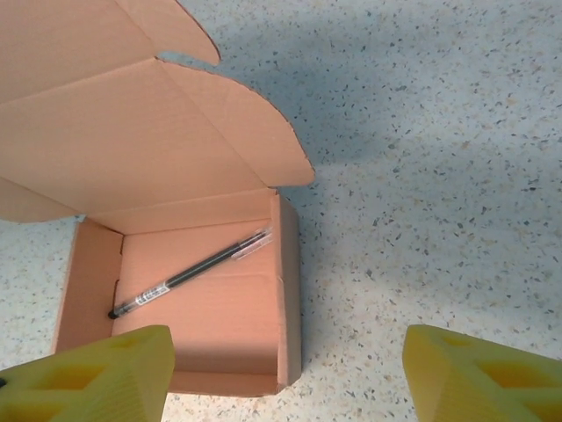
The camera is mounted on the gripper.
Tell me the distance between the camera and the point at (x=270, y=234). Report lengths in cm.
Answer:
23.4 cm
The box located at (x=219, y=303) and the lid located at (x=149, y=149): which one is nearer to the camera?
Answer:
the lid
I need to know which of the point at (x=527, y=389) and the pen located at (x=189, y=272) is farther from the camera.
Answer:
the pen located at (x=189, y=272)
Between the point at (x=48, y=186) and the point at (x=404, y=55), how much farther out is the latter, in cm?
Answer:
4.7 cm
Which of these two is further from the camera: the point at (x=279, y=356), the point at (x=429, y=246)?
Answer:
the point at (x=429, y=246)
